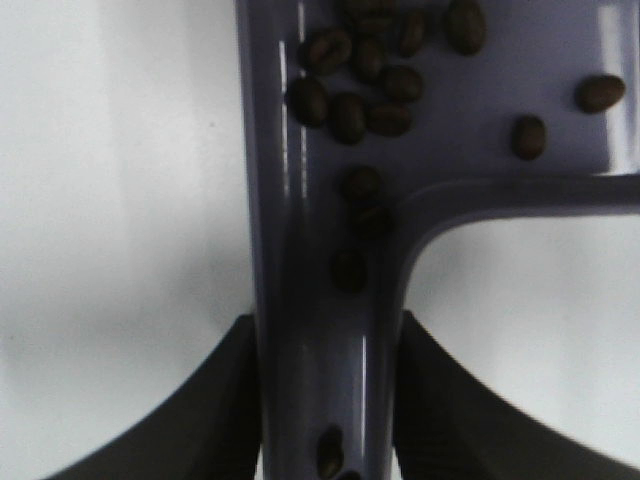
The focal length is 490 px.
The point at <229, 450> appears at a camera distance of 83 millimeters.
The point at <54, 183> appears at a camera distance of 118 millimeters.
The point at <459, 44> appears at a camera distance of 116 millimeters.
The point at <138, 43> appears at a camera distance of 109 millimeters.
The point at <120, 140> appears at a camera distance of 115 millimeters.
The point at <525, 118> appears at a camera distance of 123 millimeters.
